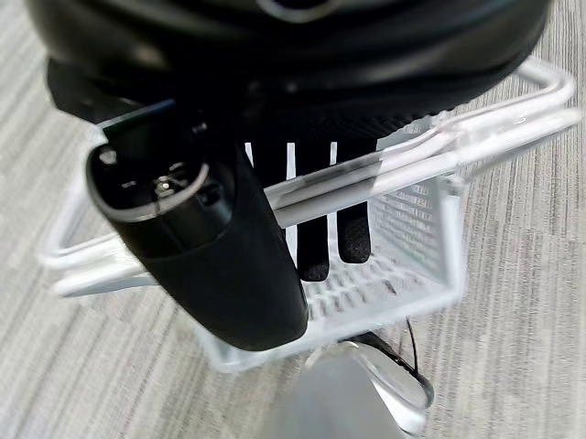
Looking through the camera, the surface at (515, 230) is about 26 in away.
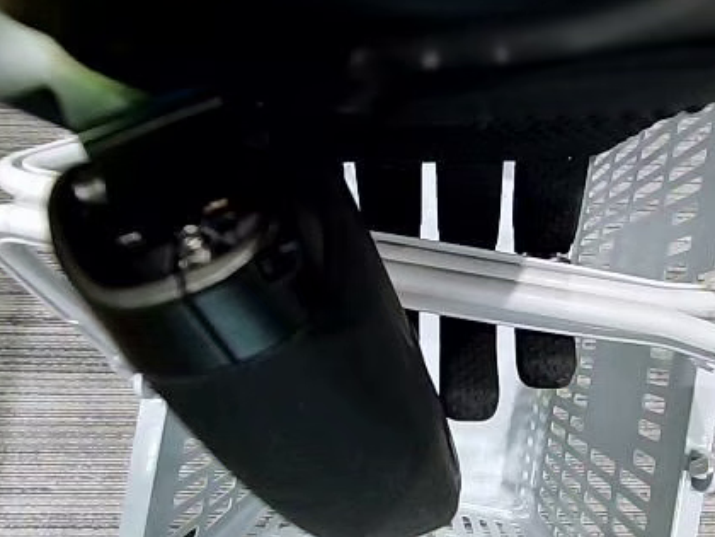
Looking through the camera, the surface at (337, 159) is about 3 in away.
